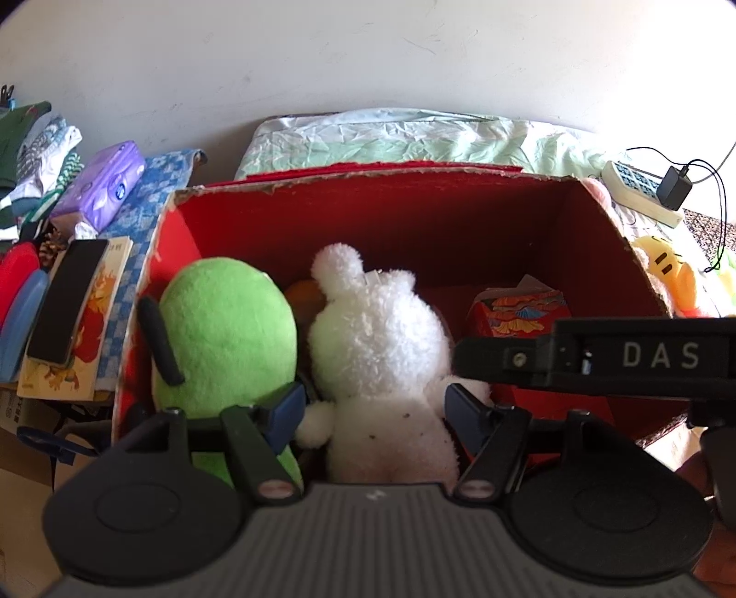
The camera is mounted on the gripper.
Farther one, the book at (90, 338) or the white plush rabbit at (377, 331)? Reply in plain English. It would be the book.
Estimate depth: the red cardboard box at (368, 177). Reply in plain English. Maybe 20 cm.
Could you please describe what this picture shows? A gripper is positioned in front of a red-lined cardboard box holding soft toys and a small red package, with assorted household items around it.
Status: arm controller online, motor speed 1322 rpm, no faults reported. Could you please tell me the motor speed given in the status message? 1322 rpm
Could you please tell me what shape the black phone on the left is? The phone is a flat rectangle with rounded corners.
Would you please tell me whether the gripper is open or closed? The gripper is open.
